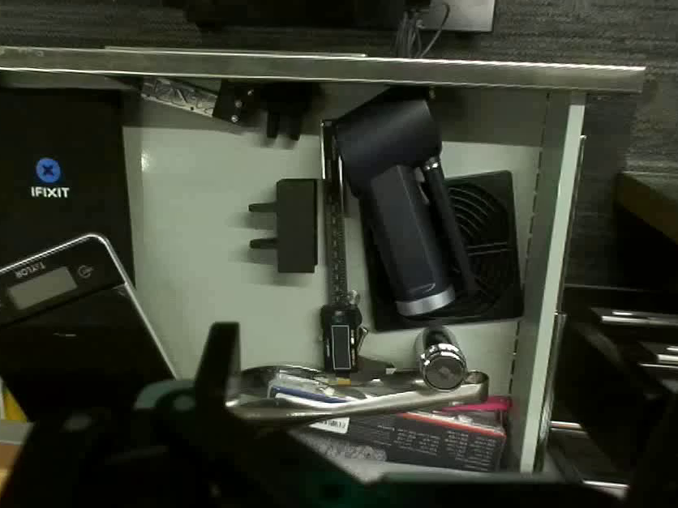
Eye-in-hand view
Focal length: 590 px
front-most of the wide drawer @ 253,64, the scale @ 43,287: The wide drawer.
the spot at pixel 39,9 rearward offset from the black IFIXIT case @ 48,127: 31.9 in.
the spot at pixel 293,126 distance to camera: 19.5 in.
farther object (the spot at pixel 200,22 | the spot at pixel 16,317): The spot at pixel 200,22.
